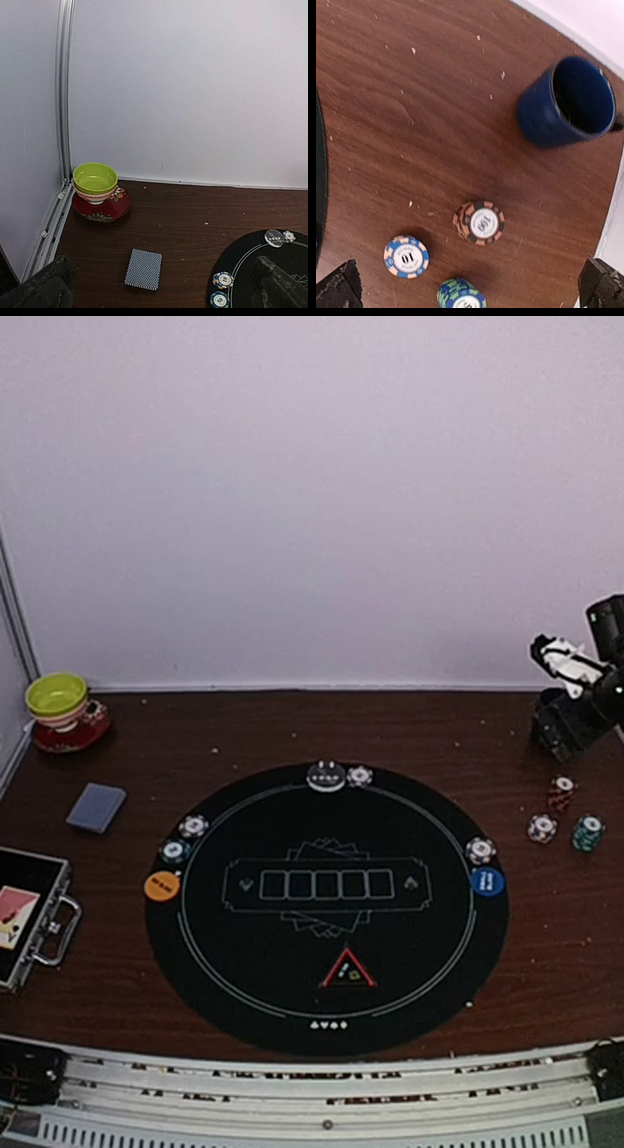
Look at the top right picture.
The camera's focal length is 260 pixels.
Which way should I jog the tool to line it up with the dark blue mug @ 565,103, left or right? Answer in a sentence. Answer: To grasp the dark blue mug @ 565,103, the jaws have to slide right.
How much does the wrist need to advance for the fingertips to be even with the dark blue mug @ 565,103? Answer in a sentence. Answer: In the gripper's forward direction, the gap from the tips to the dark blue mug @ 565,103 measures 24.3 cm.
